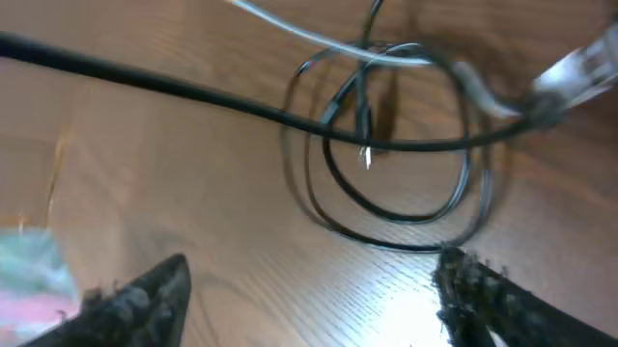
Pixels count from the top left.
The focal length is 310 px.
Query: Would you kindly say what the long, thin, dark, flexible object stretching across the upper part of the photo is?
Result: It appears to be a black cable.
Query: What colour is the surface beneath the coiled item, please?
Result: Brown
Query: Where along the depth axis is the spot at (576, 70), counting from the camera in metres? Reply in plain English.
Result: It's roughly 0.159m from the lens.
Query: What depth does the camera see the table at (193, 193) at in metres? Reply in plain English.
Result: Estimated at 0.366m.
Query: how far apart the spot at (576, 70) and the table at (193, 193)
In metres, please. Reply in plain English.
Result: Around 0.348m.
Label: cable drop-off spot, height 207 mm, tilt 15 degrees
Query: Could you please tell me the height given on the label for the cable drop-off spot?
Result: 207 mm
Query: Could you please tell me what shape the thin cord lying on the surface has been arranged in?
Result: It is coiled into rounded loops.
